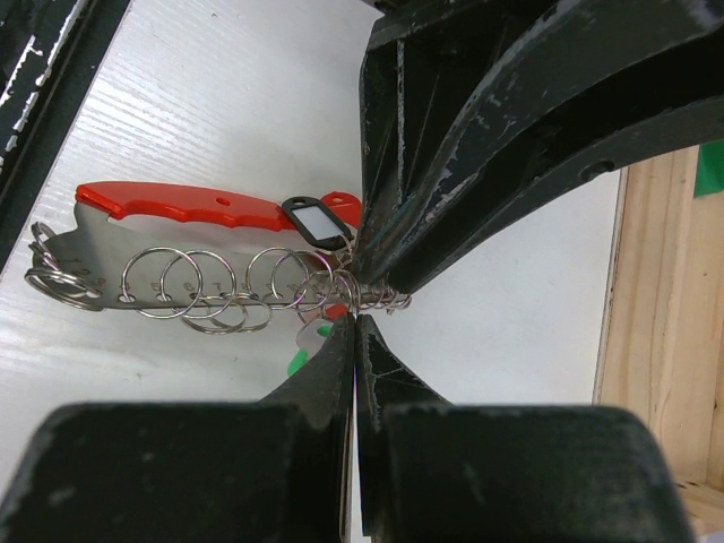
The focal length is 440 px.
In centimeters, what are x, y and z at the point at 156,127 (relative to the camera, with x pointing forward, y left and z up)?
(20.5, 9.6, 6.8)

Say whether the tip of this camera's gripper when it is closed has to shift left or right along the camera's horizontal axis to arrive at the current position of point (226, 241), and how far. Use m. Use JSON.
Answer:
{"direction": "left", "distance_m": 0.065}

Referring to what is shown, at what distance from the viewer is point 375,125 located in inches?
5.95

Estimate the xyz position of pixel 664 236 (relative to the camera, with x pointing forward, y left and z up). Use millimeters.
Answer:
(352, -244, 29)

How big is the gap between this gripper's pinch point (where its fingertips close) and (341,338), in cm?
3.3

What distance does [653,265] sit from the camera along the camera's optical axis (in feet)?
1.169

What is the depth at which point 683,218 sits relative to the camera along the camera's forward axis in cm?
34.6

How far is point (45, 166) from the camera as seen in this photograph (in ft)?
0.605

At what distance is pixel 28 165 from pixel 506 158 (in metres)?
0.189

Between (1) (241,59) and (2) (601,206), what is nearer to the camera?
(1) (241,59)

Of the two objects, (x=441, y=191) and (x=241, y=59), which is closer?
(x=441, y=191)

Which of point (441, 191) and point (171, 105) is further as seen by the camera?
point (171, 105)

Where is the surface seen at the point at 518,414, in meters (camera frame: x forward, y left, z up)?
(0.034, -0.012, -0.011)

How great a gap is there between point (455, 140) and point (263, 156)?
146mm

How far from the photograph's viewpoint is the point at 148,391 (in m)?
0.207

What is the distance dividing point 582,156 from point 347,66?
178mm

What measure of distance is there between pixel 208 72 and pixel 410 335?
0.610 feet

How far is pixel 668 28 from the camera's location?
0.072 meters

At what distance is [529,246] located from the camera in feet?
1.099

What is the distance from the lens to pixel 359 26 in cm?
25.5

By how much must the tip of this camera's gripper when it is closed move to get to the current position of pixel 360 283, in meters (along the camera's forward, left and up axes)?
(0.006, -0.001, 0.013)

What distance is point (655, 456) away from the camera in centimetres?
3.2

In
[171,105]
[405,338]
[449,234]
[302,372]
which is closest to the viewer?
[302,372]

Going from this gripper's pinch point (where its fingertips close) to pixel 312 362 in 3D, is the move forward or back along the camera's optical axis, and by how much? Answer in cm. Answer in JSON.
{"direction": "back", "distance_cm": 4.9}

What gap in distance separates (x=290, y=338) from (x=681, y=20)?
0.208 meters

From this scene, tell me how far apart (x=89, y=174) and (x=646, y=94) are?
0.206 m

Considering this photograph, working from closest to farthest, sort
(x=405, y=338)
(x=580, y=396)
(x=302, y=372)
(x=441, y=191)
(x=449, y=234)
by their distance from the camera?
(x=302, y=372) < (x=441, y=191) < (x=449, y=234) < (x=405, y=338) < (x=580, y=396)
